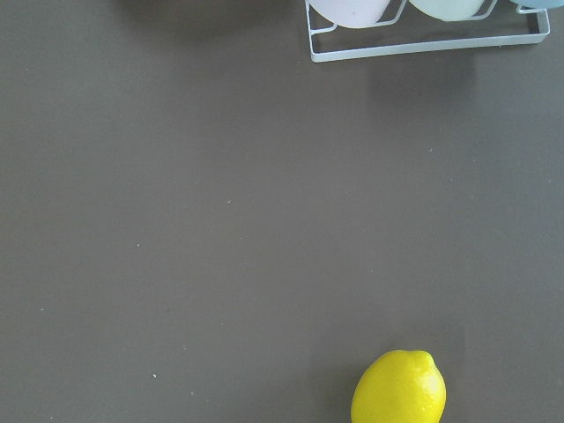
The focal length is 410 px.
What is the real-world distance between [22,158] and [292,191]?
272 mm

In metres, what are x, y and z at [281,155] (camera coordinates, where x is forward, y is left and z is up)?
(0.395, 0.001, 0.056)

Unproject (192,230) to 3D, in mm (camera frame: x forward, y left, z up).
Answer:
(388, 85, -16)

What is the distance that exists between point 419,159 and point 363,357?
18.9cm

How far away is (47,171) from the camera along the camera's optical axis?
0.405 m

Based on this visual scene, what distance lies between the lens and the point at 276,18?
41.8cm

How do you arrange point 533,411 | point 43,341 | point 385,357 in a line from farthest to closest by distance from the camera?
point 43,341
point 533,411
point 385,357

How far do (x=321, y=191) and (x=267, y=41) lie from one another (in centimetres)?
16.4

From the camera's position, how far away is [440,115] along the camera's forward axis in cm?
39.3

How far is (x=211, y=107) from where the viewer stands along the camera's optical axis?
40.6 centimetres

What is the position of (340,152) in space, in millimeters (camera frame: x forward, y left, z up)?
(392, -56, 59)

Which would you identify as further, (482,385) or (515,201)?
(515,201)

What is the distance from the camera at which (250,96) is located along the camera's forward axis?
40.6cm

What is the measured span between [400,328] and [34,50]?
459 millimetres

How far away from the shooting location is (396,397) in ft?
0.992

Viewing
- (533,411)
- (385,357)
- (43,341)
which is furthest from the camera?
(43,341)

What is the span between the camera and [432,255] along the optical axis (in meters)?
0.372

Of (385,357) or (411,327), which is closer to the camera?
(385,357)

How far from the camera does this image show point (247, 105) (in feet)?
1.328

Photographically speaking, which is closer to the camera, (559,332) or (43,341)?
(559,332)

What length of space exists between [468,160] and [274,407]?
286 millimetres

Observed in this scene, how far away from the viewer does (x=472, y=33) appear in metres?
0.404

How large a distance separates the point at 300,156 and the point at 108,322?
23.7cm
